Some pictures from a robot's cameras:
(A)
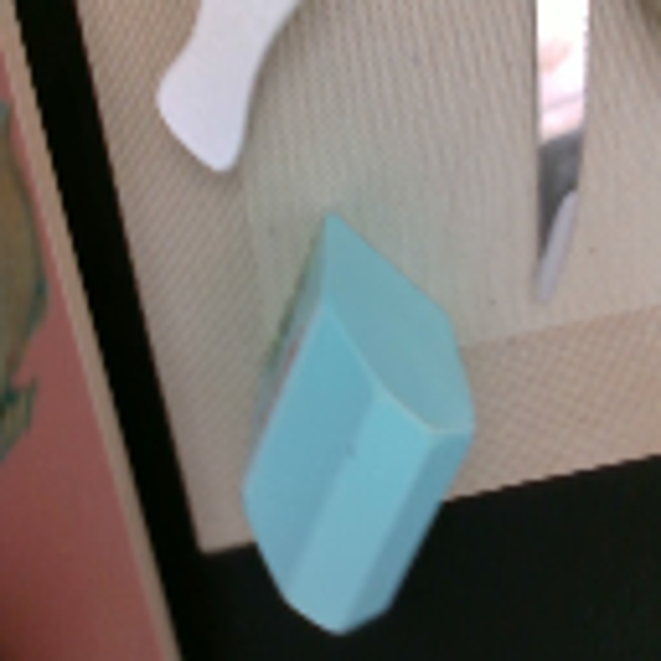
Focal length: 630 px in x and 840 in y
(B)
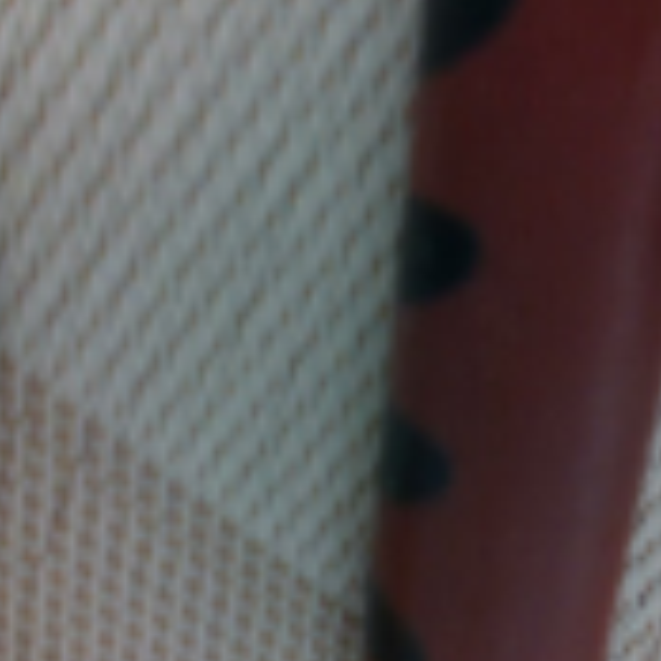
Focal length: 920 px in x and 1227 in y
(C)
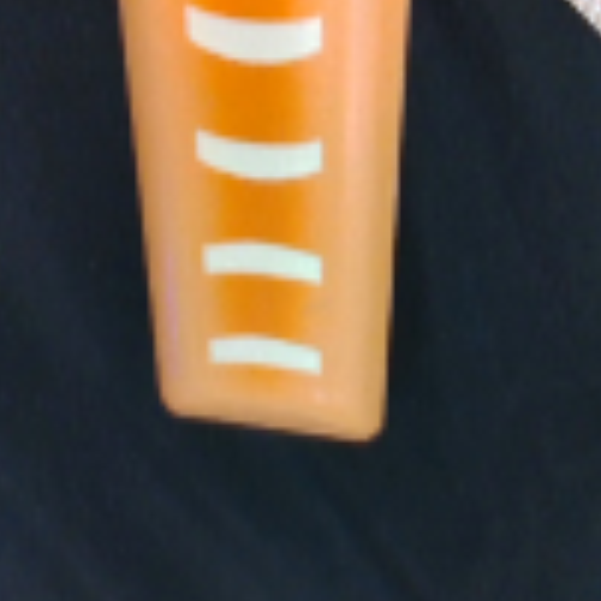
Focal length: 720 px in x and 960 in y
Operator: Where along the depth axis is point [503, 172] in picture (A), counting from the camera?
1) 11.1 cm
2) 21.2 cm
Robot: 2
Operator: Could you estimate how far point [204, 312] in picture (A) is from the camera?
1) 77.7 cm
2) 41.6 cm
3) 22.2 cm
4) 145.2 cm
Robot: 3
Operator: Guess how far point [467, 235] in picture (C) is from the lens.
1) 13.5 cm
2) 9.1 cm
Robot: 1
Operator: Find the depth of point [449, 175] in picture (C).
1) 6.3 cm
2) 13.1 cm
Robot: 2
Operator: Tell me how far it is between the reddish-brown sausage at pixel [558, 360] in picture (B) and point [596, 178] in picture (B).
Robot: 0.8 cm
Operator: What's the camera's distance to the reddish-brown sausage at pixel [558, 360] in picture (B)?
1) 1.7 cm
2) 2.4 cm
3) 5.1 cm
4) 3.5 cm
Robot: 3
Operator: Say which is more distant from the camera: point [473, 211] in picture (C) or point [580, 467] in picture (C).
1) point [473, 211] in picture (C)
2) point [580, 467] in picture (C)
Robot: 2
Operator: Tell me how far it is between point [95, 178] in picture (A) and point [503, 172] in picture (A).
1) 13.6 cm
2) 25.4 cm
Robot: 1
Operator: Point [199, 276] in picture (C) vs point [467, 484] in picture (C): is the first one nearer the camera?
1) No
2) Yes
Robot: 2
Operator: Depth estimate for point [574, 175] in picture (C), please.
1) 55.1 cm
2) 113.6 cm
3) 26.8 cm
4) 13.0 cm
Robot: 4
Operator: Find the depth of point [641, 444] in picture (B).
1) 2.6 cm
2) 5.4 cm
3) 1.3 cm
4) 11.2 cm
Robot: 2
